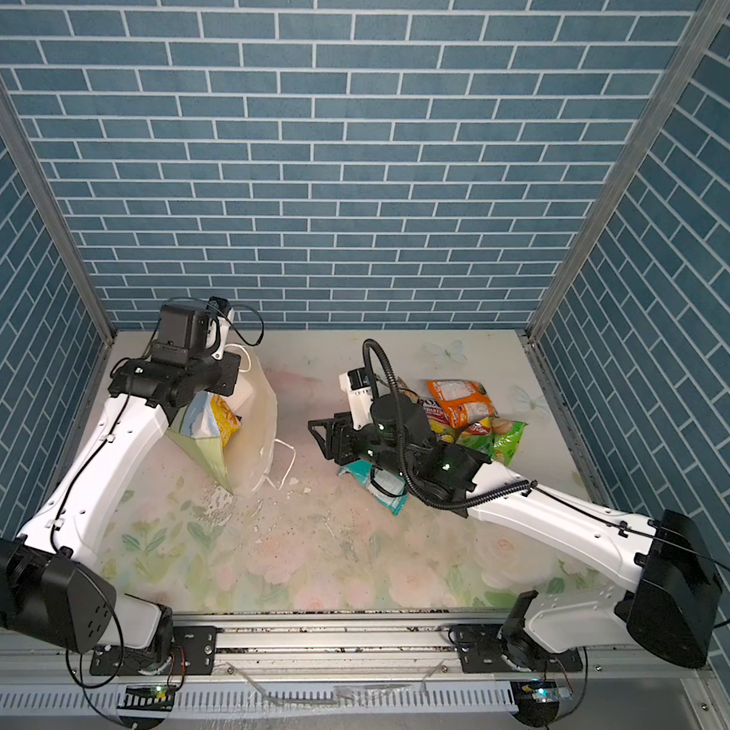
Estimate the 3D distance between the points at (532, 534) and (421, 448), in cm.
15.7
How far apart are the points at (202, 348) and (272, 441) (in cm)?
25.3
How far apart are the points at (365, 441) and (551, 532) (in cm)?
26.4
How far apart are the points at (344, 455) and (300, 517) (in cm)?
28.4
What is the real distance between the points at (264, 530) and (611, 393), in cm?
79.6
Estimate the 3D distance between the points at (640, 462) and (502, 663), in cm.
48.0
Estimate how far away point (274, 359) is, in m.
1.172
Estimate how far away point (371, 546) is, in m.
0.869
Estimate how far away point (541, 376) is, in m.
1.187
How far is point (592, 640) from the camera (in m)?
0.551
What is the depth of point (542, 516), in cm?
49.2
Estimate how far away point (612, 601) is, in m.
0.509
